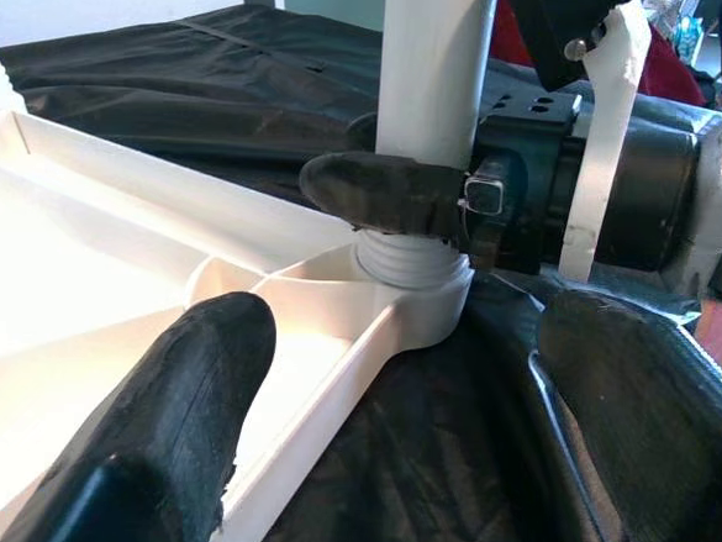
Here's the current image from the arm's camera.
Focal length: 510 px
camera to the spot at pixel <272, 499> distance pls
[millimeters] Approximately 144 mm
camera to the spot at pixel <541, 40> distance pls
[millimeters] Approximately 146 mm
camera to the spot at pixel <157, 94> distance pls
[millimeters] Approximately 400 mm
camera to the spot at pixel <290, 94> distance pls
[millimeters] Approximately 410 mm
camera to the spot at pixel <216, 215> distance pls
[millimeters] Approximately 257 mm
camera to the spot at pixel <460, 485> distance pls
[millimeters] Approximately 164 mm
